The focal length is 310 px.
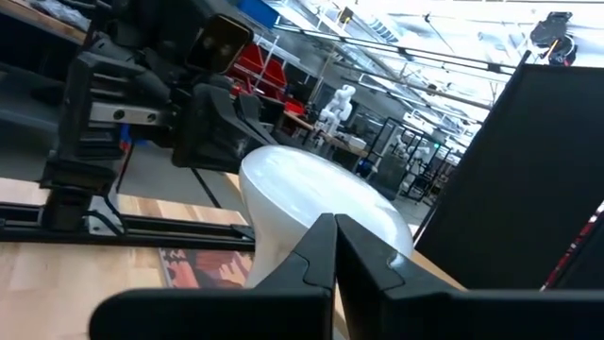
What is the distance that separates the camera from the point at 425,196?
514.0 centimetres

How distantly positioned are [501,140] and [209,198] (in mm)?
2256

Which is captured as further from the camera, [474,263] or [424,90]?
[424,90]

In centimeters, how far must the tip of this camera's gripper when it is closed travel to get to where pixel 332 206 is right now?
2.2

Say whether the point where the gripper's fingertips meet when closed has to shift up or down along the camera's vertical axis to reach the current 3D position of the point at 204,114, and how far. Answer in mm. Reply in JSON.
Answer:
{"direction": "up", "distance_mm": 58}

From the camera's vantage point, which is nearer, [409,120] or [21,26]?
[21,26]

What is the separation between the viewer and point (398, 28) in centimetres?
478.5

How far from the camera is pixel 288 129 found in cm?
380.1

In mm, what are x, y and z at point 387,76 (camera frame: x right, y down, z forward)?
(1474, -1687, 5374)

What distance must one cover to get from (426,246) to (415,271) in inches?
51.09

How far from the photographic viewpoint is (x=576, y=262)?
2.971ft

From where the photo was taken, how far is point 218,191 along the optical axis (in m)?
2.935

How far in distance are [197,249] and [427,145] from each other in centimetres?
518.2

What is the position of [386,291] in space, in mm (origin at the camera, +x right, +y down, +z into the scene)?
(15, 22, 57)

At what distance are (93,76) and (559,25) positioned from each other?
156.96 inches

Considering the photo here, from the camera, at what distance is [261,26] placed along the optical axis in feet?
10.651

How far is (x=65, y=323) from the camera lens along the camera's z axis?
351mm

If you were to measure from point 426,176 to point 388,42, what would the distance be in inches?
89.44

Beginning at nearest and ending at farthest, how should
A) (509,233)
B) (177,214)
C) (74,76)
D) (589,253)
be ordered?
1. (74,76)
2. (177,214)
3. (589,253)
4. (509,233)

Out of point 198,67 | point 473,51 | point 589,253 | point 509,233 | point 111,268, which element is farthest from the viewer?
point 473,51

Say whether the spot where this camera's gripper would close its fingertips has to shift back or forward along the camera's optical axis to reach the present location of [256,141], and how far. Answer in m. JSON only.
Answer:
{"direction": "forward", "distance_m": 0.098}

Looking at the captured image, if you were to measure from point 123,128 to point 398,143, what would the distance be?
5.313 meters

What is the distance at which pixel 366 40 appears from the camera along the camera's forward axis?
16.644 feet

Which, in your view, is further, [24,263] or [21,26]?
[21,26]

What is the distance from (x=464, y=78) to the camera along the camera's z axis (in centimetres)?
465.4

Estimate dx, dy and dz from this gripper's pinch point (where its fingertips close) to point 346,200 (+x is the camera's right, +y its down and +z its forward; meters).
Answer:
(0.009, -0.005, 0.028)

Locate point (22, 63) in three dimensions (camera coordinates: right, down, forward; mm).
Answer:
(-2156, -825, 2317)
